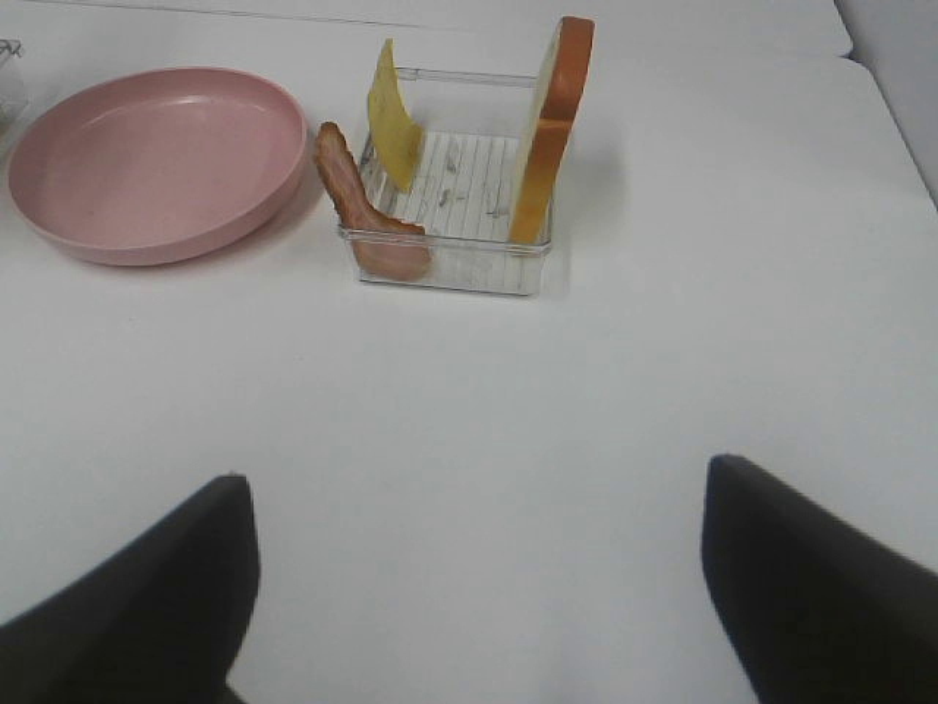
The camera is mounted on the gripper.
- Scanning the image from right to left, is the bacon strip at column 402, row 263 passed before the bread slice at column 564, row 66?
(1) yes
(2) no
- 2
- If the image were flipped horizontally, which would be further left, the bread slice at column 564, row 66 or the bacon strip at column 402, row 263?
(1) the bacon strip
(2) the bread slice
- 2
